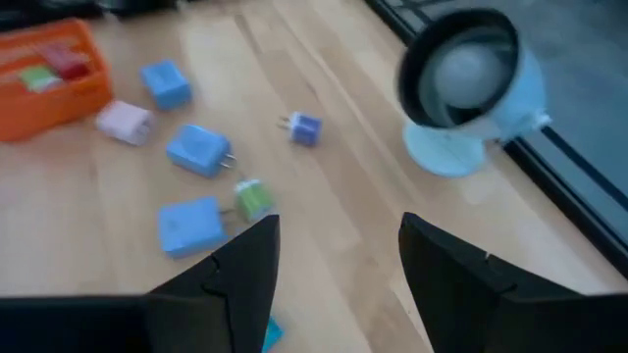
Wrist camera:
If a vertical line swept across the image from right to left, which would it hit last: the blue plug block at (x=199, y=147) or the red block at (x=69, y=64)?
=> the red block
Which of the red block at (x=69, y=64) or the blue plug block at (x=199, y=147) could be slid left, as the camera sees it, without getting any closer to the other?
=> the red block
